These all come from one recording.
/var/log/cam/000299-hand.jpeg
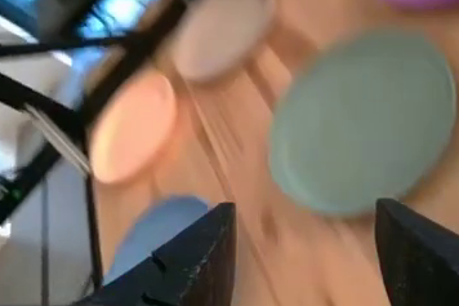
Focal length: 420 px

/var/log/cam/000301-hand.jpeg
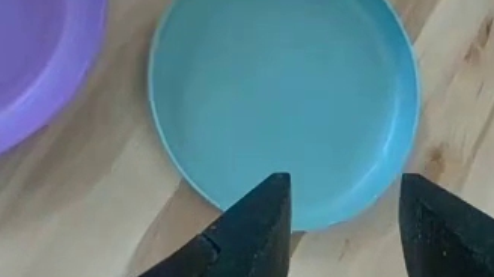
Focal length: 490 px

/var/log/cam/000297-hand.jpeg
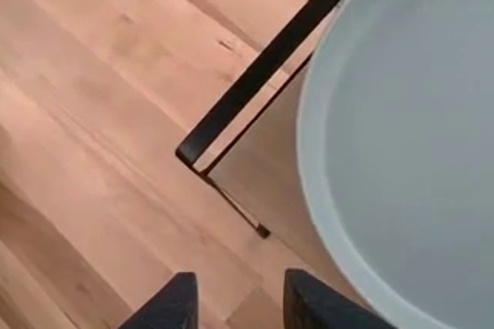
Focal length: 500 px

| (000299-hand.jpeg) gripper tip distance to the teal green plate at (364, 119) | 30.2 cm. |
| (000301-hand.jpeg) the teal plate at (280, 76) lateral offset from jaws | 2.9 cm to the left. |
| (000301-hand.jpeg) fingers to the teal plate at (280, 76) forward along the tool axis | 22.3 cm. |
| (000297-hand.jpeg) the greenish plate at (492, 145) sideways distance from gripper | 11.8 cm to the right. |
